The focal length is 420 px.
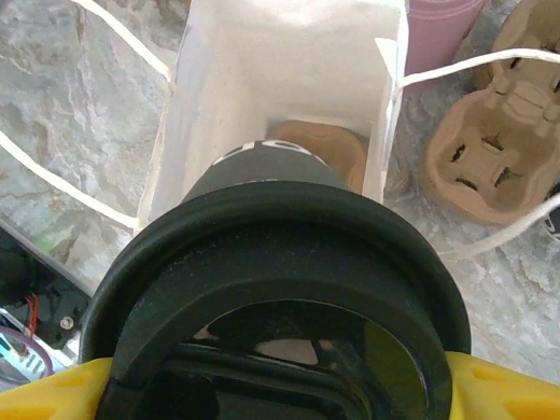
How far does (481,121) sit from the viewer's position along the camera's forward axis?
0.396m

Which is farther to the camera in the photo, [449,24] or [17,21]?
[17,21]

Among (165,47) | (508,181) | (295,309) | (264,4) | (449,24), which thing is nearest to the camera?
(295,309)

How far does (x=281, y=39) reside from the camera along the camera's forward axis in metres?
0.280

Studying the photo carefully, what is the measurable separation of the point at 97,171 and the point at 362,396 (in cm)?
49.6

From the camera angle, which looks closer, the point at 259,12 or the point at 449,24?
the point at 259,12

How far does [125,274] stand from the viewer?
0.085m

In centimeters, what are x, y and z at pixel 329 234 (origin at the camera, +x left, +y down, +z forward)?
(-1.0, 0.5, 8.3)

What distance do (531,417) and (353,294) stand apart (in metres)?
0.037

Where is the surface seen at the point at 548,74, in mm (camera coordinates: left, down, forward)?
(-259, -130, 409)

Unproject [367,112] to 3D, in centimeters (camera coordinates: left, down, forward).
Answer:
(-7.8, -8.7, 38.0)

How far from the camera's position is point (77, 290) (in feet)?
1.575

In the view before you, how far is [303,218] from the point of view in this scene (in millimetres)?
82

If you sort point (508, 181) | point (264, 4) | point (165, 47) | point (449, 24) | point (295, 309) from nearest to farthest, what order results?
point (295, 309) < point (264, 4) < point (449, 24) < point (508, 181) < point (165, 47)

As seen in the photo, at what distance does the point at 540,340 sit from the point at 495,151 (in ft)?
0.630

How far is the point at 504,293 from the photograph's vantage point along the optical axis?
424 mm

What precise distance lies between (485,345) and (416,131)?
0.232 meters

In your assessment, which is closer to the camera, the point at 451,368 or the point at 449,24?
the point at 451,368

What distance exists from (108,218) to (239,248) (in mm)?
462

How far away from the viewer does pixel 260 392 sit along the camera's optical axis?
81 mm

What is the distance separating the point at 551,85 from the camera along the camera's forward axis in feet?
1.334

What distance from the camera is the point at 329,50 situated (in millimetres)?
285

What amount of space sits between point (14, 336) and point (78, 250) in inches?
4.59
